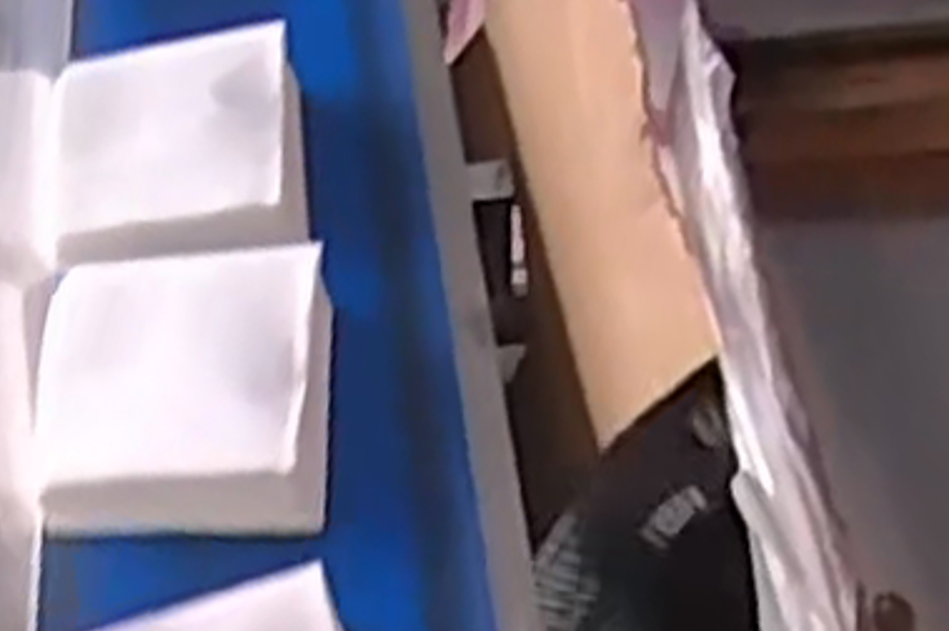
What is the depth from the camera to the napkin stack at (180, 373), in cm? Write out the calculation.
Edge pixels: (34, 389), (329, 389)
Physical size across the view ≈ 9.7 cm
Size in pixels = 329 − 34 = 295 px
Focal length ≈ 1840 px
Distance from the camera = focal length × physical size ÷ size in pixels = 1840 × 9.7 ÷ 295 = 60.5 cm
